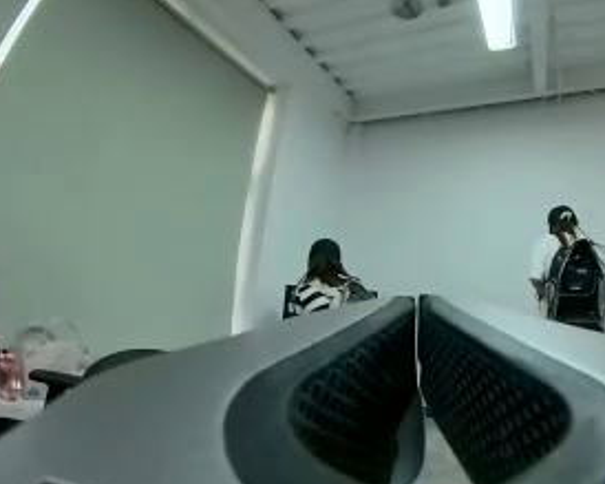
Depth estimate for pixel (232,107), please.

2.646 m

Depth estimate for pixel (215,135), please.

2.560 m

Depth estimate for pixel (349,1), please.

2.090 m

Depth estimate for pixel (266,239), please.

2.823 m

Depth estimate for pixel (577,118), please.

2.243 m

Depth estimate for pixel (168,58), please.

2.150 m

